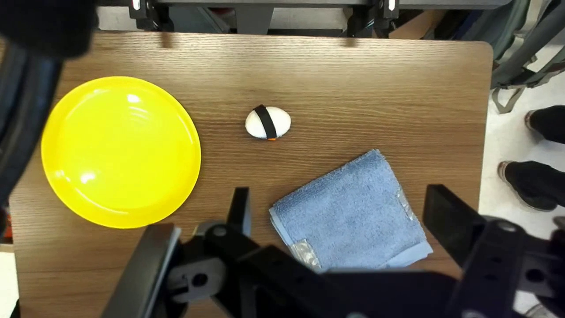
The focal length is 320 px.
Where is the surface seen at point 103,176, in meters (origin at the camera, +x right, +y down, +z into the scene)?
(-0.229, 0.020, 0.415)

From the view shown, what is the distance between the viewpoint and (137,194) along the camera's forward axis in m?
0.423

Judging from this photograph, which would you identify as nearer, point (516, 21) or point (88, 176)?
point (88, 176)

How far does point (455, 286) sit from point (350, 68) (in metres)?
0.389

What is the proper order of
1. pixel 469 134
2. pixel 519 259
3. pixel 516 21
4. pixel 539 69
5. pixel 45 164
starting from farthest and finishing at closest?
1. pixel 539 69
2. pixel 516 21
3. pixel 469 134
4. pixel 45 164
5. pixel 519 259

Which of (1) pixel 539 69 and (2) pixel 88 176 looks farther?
(1) pixel 539 69

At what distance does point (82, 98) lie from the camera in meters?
0.396

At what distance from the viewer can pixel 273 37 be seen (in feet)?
1.371

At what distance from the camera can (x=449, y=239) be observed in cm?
13.9

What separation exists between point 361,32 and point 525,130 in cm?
109.4

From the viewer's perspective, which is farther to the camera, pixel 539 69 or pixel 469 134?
pixel 539 69

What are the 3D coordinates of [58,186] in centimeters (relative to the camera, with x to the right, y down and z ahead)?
(-27.7, 3.2, 40.0)

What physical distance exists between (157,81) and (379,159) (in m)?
0.305

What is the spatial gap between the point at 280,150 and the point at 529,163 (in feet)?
3.559

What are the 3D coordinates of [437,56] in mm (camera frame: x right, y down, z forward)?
(209, -141, 440)

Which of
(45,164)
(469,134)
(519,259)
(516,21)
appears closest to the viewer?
(519,259)

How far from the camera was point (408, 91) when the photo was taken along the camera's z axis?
444 millimetres

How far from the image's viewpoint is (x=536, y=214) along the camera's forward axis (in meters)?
1.237

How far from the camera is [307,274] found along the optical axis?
3.38 inches

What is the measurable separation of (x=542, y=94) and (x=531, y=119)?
10.8cm

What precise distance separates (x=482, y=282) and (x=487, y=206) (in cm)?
135.5

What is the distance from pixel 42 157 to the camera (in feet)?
1.282

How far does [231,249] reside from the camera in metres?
0.104
